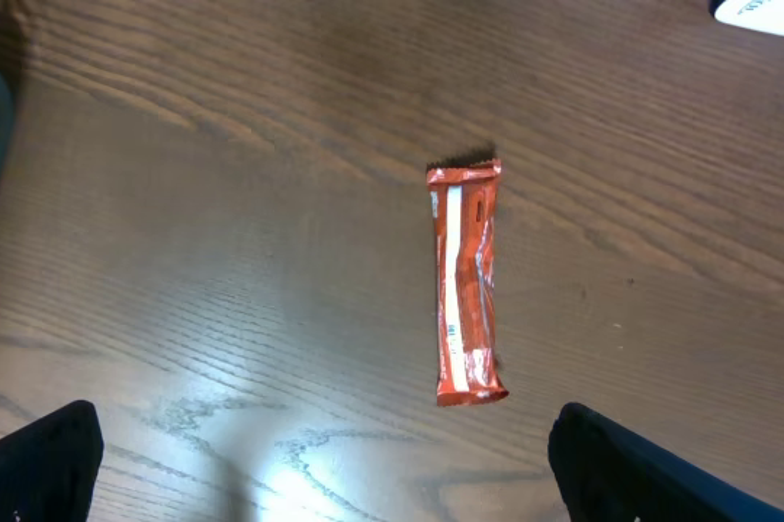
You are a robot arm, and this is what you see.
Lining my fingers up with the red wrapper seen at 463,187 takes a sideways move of 0.10 m right.
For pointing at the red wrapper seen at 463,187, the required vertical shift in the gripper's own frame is down.
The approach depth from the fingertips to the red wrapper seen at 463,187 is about 0.26 m.
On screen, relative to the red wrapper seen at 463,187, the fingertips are lower.
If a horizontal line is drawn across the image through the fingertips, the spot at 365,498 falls below it.
